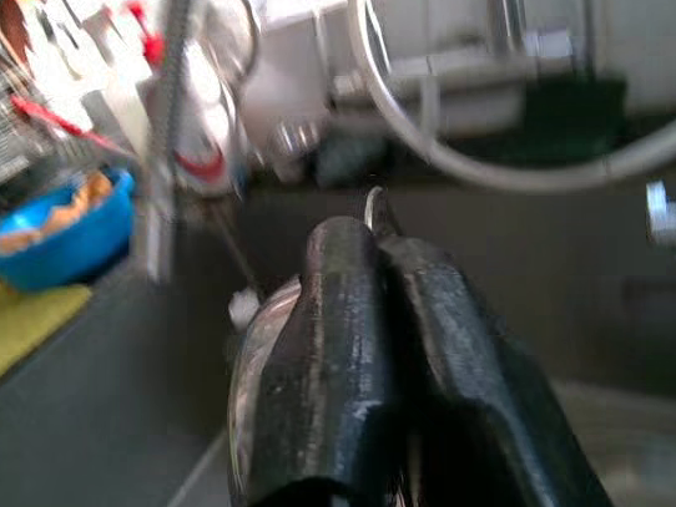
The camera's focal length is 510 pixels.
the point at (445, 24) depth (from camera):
13.5 inches
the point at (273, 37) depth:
17.0 inches
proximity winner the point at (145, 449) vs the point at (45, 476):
the point at (45, 476)
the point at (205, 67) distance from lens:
18.2 inches
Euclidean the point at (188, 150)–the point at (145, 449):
11.1 inches
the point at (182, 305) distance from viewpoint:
18.9 inches
